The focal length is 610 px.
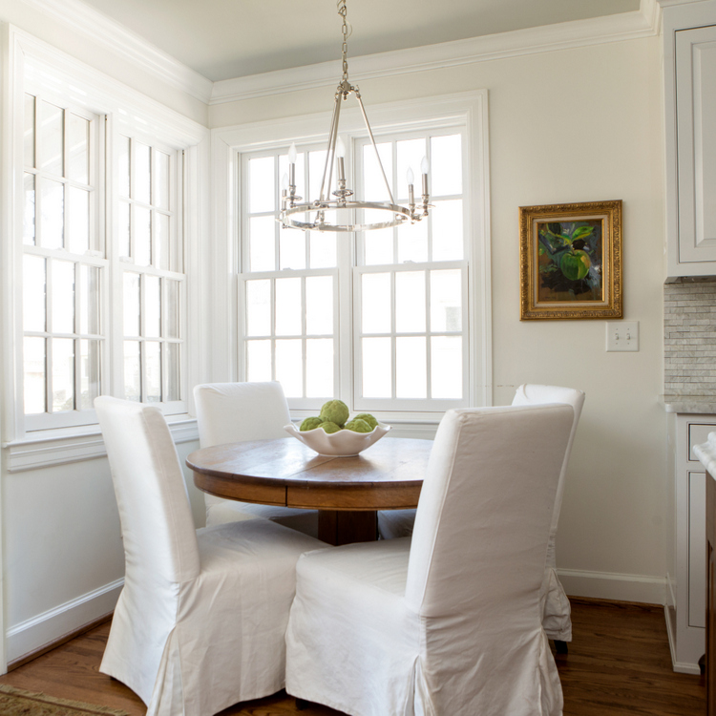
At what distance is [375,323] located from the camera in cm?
322

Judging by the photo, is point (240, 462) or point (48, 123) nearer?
point (240, 462)

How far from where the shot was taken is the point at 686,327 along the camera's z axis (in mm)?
2607

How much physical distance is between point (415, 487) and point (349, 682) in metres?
0.56

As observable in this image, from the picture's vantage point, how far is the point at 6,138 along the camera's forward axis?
2.23 metres

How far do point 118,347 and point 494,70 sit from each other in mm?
2192

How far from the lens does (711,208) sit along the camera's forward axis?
2291 millimetres

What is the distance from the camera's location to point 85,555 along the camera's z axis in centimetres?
255

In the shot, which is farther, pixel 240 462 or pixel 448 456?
pixel 240 462

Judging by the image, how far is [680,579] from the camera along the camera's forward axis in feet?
7.22

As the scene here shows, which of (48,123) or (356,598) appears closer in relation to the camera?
(356,598)

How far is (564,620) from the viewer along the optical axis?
2197mm

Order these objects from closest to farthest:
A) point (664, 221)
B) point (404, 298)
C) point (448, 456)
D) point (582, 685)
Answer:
point (448, 456) < point (582, 685) < point (664, 221) < point (404, 298)

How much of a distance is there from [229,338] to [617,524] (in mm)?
2174

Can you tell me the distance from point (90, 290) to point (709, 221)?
2552mm

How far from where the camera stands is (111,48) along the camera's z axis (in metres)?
2.77

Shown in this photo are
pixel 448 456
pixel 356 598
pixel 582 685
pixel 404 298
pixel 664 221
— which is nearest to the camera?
pixel 448 456

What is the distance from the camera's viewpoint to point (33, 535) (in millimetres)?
2318

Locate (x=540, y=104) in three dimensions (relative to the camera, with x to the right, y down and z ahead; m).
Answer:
(0.85, -1.18, 2.85)

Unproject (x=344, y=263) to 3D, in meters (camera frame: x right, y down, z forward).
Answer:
(-0.07, -0.50, 3.24)

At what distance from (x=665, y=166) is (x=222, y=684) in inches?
93.8

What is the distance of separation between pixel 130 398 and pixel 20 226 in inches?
38.8

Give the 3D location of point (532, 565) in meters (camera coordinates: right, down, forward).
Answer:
(0.45, 0.53, 1.57)
